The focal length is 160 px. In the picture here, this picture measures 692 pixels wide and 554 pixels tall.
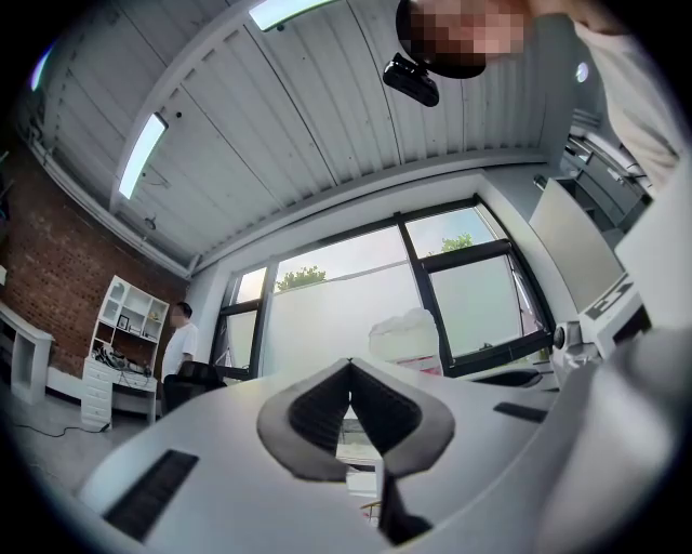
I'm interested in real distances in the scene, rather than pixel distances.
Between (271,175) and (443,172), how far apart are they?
175.5 centimetres

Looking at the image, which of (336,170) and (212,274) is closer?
(336,170)

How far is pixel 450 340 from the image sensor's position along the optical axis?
3.307ft

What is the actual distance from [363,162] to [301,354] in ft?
6.417

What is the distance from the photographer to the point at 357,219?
1706 mm

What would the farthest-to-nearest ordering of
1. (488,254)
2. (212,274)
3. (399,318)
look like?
1. (212,274)
2. (488,254)
3. (399,318)

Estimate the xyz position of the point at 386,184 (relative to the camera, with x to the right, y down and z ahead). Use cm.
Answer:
(38.4, -93.3, 146.6)

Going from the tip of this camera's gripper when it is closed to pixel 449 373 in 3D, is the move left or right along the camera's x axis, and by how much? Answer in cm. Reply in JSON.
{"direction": "right", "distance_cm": 65.2}

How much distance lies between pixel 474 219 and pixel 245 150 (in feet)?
7.825

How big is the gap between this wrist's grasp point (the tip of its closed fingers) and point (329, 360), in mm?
1338

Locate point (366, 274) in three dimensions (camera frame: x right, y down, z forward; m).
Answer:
(0.173, -0.037, 1.539)

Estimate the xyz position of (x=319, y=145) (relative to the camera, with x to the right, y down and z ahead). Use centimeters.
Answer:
(-26.2, -122.8, 124.9)

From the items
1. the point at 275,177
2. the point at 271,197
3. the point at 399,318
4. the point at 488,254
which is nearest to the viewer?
the point at 399,318

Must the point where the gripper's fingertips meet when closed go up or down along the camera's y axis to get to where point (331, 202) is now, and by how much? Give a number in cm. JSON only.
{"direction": "up", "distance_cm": 84.7}

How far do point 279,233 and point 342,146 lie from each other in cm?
115.7

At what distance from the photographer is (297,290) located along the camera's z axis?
1.759 meters

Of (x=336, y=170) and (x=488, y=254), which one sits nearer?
(x=488, y=254)

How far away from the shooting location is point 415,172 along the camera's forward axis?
4.427 ft

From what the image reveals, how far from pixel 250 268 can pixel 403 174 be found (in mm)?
2384

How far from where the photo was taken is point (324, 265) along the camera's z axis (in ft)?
5.864

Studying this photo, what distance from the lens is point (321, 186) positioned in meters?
1.636

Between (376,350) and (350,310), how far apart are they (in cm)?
83.3

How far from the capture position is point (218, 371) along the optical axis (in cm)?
156.7

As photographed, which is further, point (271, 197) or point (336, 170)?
point (271, 197)

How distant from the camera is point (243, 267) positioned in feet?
7.515

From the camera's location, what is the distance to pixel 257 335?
1561 millimetres

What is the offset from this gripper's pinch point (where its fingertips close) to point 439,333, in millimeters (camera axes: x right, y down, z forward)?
(616, 326, 884)
